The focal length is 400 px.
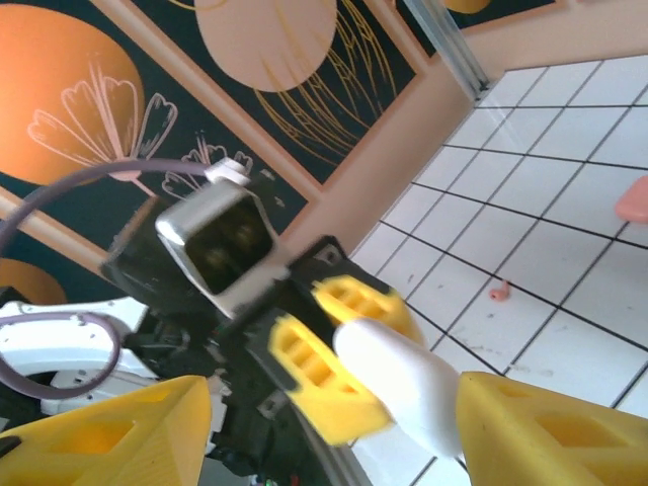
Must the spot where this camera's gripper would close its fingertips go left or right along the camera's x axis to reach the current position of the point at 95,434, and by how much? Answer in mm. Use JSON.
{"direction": "left", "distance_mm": 43}

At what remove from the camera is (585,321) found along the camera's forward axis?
41.7 centimetres

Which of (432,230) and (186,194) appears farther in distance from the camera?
(186,194)

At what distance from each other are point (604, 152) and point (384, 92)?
1.405 ft

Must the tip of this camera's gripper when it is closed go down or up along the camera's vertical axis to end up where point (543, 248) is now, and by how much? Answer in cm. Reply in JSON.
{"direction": "up", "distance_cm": 3.3}

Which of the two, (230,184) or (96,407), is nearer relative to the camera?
(96,407)

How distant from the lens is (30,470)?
0.189ft

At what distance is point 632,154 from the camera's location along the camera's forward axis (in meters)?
0.496

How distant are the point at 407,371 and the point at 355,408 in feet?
0.113

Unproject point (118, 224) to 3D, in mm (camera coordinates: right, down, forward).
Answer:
(-358, -40, 696)

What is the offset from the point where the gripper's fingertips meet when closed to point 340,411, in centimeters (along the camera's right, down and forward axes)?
(0.5, 3.0, 6.2)

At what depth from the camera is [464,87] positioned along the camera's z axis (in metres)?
0.881

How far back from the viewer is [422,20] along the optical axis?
79.6cm

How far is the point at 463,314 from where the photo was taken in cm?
53.1

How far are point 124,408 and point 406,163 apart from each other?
2.821ft

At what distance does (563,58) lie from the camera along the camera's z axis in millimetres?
686

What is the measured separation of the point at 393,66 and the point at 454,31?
14.3 centimetres

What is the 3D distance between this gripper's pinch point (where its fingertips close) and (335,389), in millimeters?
67

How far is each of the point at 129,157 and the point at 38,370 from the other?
41.5 cm

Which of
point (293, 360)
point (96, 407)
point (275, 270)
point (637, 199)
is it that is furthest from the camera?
point (637, 199)

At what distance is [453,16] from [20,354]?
87.9cm

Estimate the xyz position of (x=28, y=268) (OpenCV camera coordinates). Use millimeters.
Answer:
(-494, 36, 663)

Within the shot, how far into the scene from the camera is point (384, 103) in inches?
32.38

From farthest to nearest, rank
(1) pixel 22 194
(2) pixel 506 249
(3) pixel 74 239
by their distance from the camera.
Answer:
(3) pixel 74 239 → (1) pixel 22 194 → (2) pixel 506 249

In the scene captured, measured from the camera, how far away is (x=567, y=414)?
2.73 inches

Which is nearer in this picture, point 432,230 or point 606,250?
point 606,250

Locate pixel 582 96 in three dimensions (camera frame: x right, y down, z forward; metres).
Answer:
(0.403, -0.234, 0.615)
